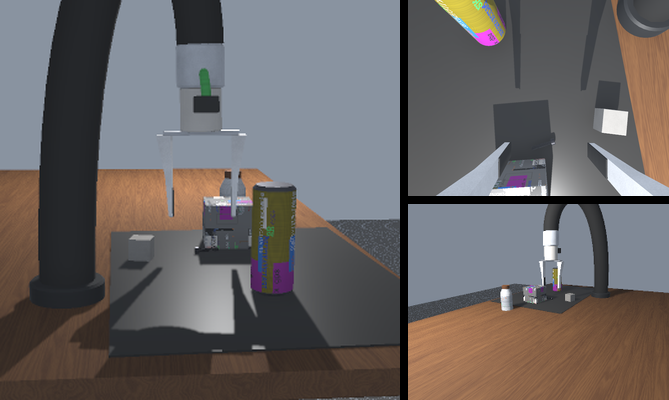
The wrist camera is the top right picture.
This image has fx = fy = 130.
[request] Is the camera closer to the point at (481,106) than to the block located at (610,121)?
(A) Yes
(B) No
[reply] (B)
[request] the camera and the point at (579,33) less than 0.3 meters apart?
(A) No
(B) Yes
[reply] (B)
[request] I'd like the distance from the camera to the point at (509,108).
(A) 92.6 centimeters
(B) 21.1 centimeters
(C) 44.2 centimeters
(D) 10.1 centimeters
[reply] (B)
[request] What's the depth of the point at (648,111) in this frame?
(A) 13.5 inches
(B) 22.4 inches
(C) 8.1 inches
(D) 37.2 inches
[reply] (C)
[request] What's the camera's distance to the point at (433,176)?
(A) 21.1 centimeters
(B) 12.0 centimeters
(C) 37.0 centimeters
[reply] (A)
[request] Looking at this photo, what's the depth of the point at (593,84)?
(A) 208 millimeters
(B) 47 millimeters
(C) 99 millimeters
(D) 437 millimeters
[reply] (A)
